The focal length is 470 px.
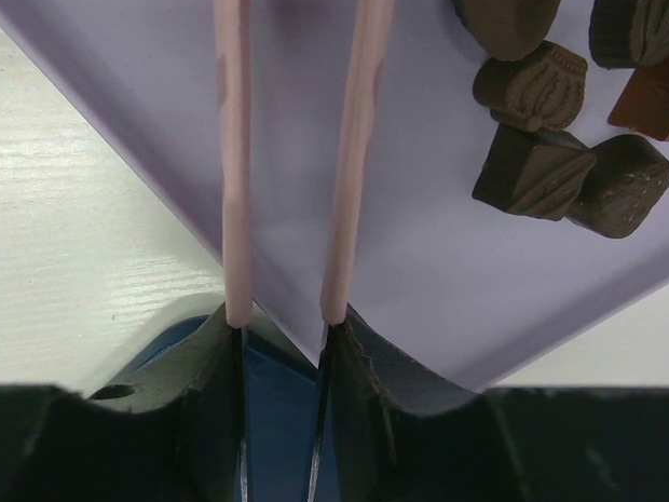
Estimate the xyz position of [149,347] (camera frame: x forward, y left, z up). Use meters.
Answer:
(0.155, 0.064, -0.033)

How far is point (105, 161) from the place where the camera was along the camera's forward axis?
122 mm

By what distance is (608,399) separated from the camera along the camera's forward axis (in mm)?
36

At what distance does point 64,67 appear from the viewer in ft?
0.344

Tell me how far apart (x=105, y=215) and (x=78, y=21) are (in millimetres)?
51

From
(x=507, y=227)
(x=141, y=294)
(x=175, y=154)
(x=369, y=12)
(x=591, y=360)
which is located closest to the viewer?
(x=369, y=12)

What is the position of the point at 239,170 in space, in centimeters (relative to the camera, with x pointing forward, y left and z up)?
(10.3, 2.2, 1.8)

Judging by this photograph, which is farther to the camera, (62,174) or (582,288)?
(582,288)

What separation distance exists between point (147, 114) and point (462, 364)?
0.505 ft

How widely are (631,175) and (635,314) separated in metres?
0.090

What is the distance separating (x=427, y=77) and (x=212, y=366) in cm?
9.7

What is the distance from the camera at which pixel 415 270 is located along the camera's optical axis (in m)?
0.168

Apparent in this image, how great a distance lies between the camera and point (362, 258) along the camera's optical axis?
0.522 feet

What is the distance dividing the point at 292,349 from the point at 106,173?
90 mm

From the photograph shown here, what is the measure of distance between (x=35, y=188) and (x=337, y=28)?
0.092 metres

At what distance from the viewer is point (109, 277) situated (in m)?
0.140

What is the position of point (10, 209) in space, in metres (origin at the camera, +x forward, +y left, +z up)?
(0.121, 0.090, 0.011)

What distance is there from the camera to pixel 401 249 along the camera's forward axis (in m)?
0.161

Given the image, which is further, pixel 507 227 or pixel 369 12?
pixel 507 227

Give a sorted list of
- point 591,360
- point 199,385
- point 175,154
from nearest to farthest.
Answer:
point 199,385
point 175,154
point 591,360

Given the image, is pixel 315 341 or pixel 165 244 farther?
pixel 315 341

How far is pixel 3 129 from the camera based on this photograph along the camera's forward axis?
111mm

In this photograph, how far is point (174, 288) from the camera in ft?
0.485
